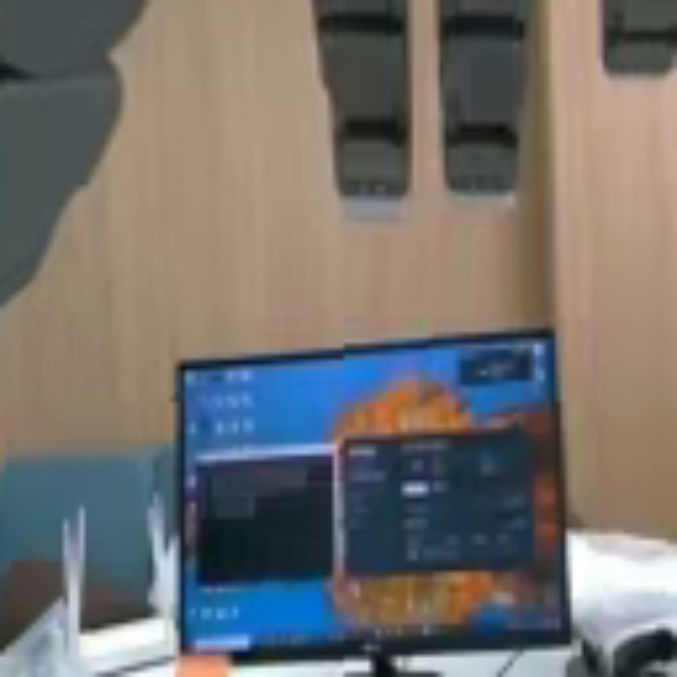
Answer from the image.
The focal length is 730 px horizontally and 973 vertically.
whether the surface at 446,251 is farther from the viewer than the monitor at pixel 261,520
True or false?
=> true
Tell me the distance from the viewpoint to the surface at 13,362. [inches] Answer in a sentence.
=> In camera coordinates, the surface at 13,362 has a depth of 109.2 in.
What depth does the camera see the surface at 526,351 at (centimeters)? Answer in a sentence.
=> The surface at 526,351 lies at roughly 99.1 cm from the camera.
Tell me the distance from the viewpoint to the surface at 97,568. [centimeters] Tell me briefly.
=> The depth of the surface at 97,568 is 254.2 cm.
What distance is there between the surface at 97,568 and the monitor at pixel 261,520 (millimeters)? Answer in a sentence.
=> From the surface at 97,568 to the monitor at pixel 261,520 it is 1688 mm.
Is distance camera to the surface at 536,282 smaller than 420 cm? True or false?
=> true
